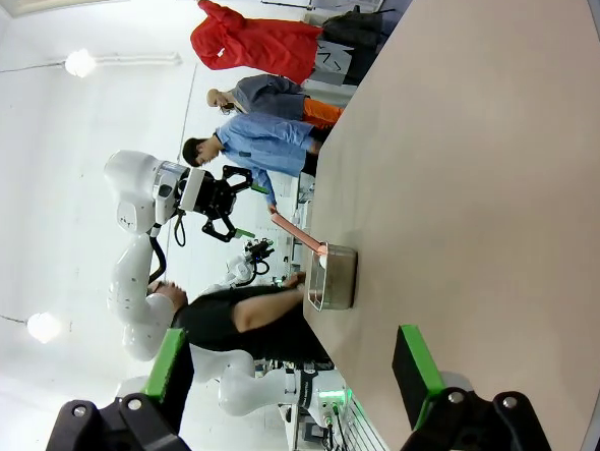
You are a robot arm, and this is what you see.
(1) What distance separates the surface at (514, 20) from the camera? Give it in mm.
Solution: Roughly 227 mm
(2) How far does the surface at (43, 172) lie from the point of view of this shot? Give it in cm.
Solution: Roughly 385.9 cm
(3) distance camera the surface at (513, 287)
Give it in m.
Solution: Roughly 0.222 m
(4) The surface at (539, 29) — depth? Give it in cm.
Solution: Roughly 19.7 cm
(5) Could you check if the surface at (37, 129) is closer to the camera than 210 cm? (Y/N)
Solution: N
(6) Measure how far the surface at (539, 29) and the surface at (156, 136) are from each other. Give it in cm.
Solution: Roughly 494.8 cm
